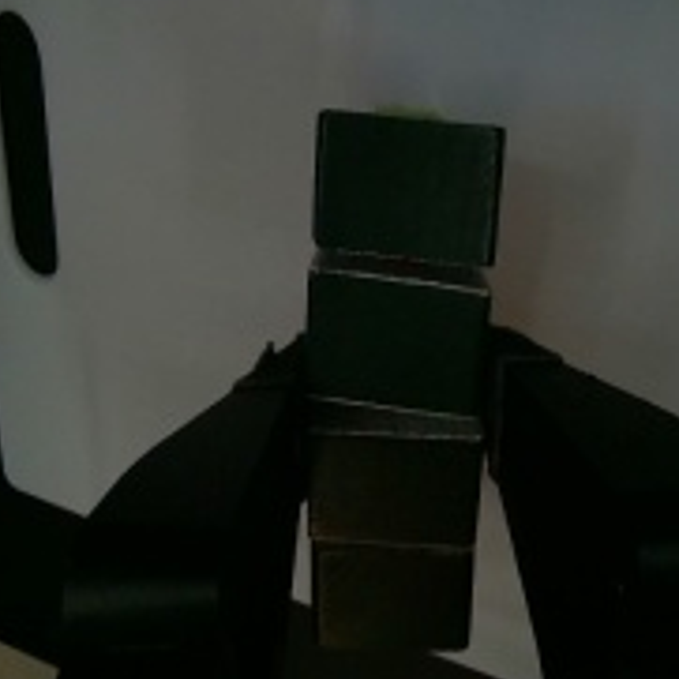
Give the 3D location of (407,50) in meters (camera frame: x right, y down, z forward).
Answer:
(0.021, -0.068, 0.179)

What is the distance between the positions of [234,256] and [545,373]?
143 mm

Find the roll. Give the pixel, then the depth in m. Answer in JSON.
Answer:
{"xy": [399, 331], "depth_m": 0.119}

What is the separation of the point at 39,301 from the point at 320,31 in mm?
161

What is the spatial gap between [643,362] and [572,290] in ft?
0.101

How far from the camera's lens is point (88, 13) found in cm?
20.5

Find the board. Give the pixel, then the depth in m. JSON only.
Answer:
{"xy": [628, 69], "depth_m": 0.163}

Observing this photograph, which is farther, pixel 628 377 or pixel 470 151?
pixel 628 377

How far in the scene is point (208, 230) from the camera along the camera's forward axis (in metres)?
0.225

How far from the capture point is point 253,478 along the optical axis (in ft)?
0.285

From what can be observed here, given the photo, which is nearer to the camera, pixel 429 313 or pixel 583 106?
pixel 429 313

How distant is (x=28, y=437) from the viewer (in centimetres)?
29.9

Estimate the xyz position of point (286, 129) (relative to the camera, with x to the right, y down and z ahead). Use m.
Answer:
(-0.018, -0.054, 0.200)

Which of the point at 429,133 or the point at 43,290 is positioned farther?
the point at 43,290

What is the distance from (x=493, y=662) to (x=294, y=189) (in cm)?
18.0

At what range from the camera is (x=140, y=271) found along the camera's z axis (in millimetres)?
241

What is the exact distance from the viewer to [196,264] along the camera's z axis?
0.232 meters

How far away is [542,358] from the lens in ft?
0.381

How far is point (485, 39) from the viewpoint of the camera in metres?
0.171
